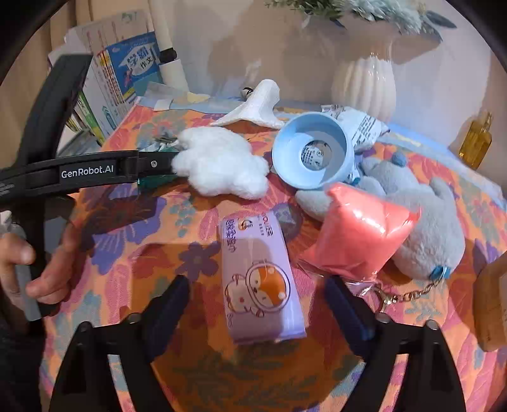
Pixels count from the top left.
Query: Which horizontal direction in the frame leads the purple packet at (263,308) to the floral cloth at (139,241)?
(A) left
(B) right
Result: A
Query: For grasp planning: is the width of the purple packet at (263,308) less than 9cm?
(A) Yes
(B) No
Result: A
Query: in the image, relative to the floral cloth at (139,241), is the plush at (217,160) left or right?
(A) left
(B) right
Result: B
Query: which way does the floral cloth at (139,241) move in the image to get to the purple packet at (263,308), up or down?
(A) down
(B) up
Result: A
Query: quick depth q: does the floral cloth at (139,241) need to go farther from the cam or closer to the cam to get to the purple packet at (263,308)?
(A) closer
(B) farther
Result: A
